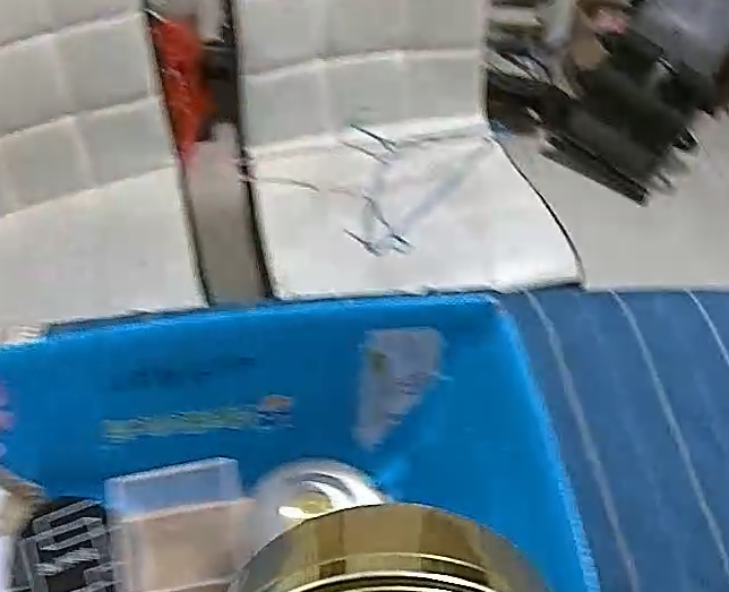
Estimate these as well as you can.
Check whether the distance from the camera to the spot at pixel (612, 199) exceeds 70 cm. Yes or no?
yes

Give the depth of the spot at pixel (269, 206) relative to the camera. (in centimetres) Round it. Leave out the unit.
103

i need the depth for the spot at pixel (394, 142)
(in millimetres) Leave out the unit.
1153

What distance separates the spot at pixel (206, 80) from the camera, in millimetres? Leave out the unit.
1810

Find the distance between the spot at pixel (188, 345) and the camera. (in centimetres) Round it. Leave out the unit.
33

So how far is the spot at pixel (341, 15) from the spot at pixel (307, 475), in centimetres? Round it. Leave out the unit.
85

